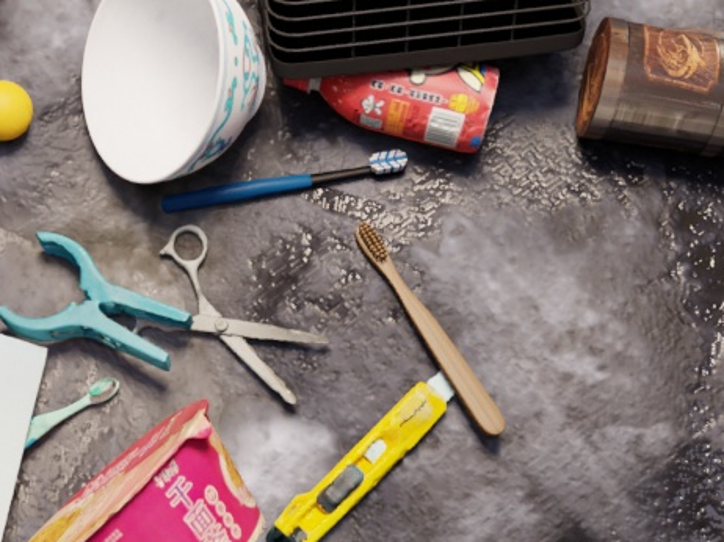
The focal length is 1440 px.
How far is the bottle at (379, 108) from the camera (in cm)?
95.8
